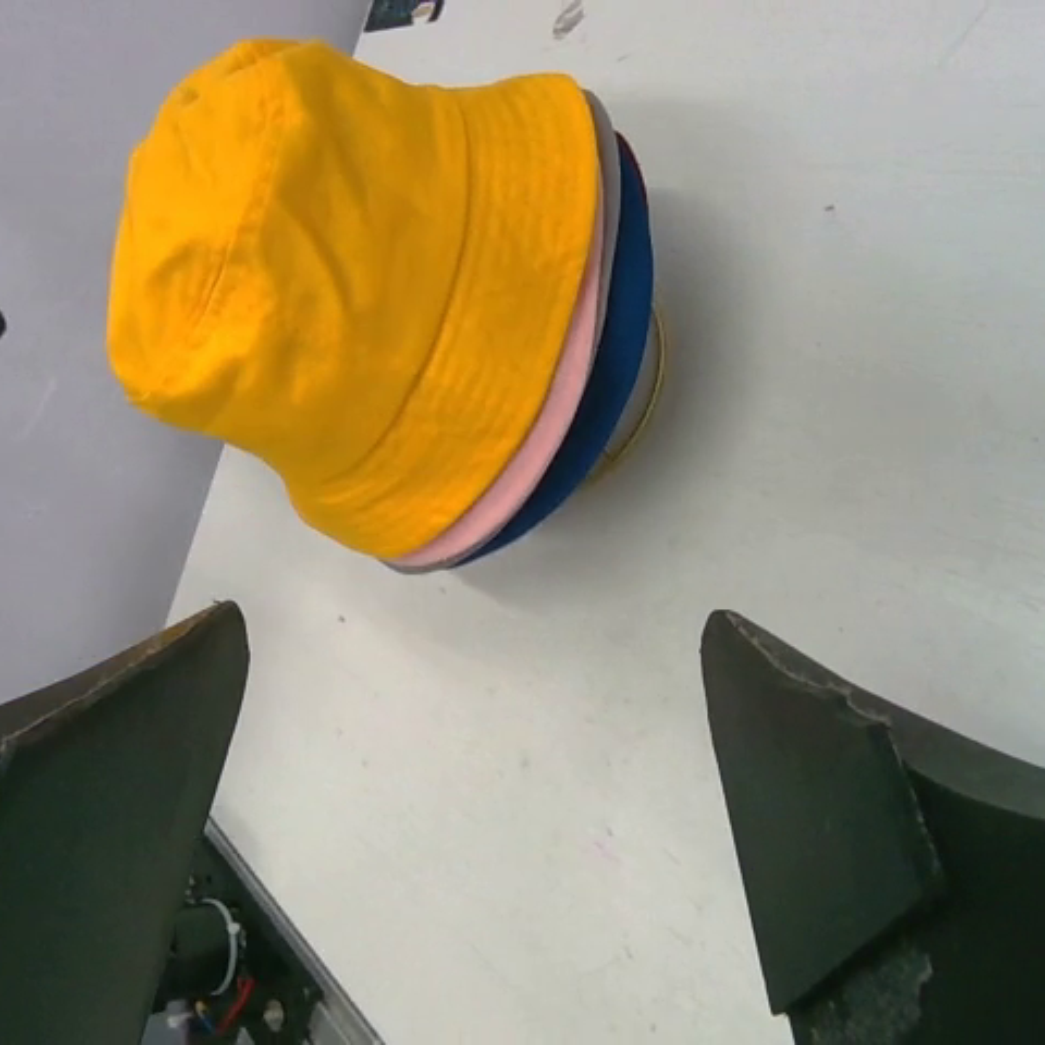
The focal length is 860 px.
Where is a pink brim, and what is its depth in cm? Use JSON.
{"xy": [567, 403], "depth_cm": 33.8}
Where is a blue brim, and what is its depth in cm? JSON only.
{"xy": [623, 327], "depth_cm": 34.9}
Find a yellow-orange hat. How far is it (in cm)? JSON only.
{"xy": [355, 284], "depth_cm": 30.3}
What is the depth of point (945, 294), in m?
0.370
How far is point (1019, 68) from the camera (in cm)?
36.6
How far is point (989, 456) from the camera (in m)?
0.348
